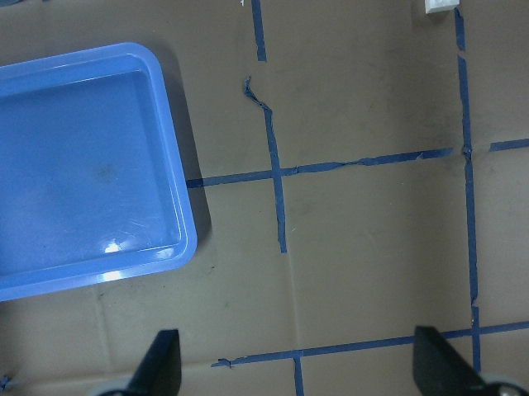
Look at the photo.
To bring the tool in line with the blue tray at (96, 209), nudge it left.
In the tool frame, the up-or-down offset from the tool line to the blue tray at (96, 209) is 14 millimetres up.
For the fingertips to be even with the blue tray at (96, 209), the arm must advance 317 millimetres.
